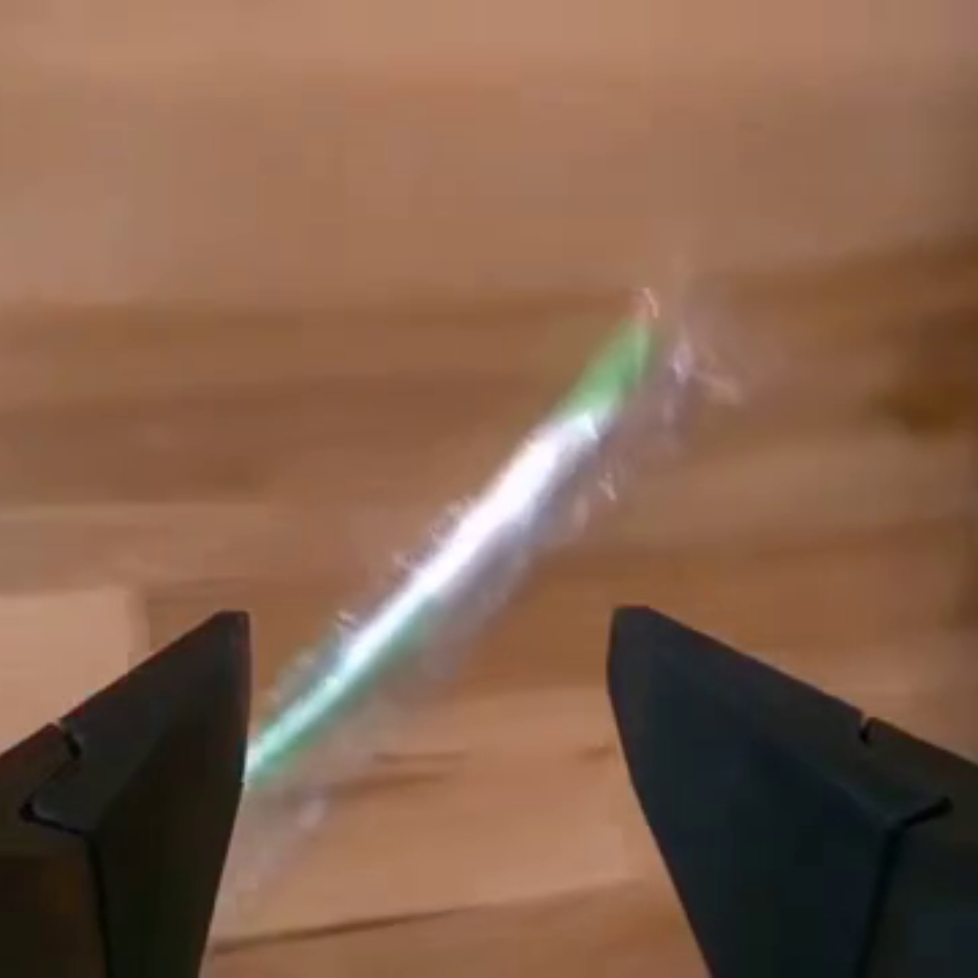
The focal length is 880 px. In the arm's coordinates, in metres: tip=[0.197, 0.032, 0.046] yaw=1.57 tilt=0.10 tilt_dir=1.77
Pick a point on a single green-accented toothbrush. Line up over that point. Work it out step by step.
Single green-accented toothbrush: at (468, 555)
Going straight down, the gripper lands at: (390, 487)
Error right in the picture ≈ 0.015 m
Error up in the picture ≈ -0.014 m
Picture right, in the arm's axes = (cos(yaw), sin(yaw)) = (cos(1.57), sin(1.57)) = (0.001, 1.000)
Picture up, in the arm's axes = (-sin(yaw), cos(yaw)) = (-1.000, 0.001)
Move = error right × picture right + error up × picture up = 0.015 × (0.001, 1.000) + (-0.014) × (-1.000, 0.001) = (0.014, 0.015) m
Goal = tip + move = (0.197, 0.032) + (0.014, 0.015) = (0.211, 0.047) m
Distance to move = √(0.014² + 0.015²) = 0.021 m
Already lined up (within 0.02 m)? 0.021 ≥ 0.02, so no
